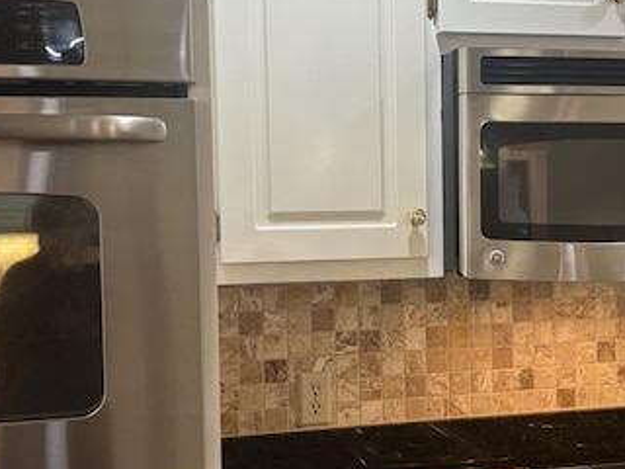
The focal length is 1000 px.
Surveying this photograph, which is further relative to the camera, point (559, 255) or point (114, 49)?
point (559, 255)

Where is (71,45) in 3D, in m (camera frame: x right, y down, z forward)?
(-0.31, -0.24, 1.31)

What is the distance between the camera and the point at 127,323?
1323 millimetres

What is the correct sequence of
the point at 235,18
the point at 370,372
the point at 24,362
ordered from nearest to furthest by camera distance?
the point at 24,362
the point at 235,18
the point at 370,372

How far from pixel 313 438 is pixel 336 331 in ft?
0.74

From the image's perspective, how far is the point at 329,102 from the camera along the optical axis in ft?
5.67

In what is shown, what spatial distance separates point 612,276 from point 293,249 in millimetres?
566

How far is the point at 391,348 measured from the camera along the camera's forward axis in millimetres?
2098

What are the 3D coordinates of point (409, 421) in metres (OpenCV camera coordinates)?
(0.20, 0.39, 2.10)

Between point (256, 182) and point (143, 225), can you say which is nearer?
point (143, 225)

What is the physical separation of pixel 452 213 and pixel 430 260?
0.30ft

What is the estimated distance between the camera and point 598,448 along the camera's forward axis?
217 cm

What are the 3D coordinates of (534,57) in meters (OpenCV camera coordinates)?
(0.39, -0.31, 1.73)

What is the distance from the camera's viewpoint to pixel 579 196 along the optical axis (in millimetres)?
1751

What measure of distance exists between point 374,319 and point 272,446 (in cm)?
33

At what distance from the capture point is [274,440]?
80.6 inches

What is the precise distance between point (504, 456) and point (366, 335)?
16.0 inches

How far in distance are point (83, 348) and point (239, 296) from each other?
74 centimetres

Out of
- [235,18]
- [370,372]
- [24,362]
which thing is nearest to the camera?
[24,362]

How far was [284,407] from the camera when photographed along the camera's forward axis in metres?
2.07

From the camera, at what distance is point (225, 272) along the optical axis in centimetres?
172

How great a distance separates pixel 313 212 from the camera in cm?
173
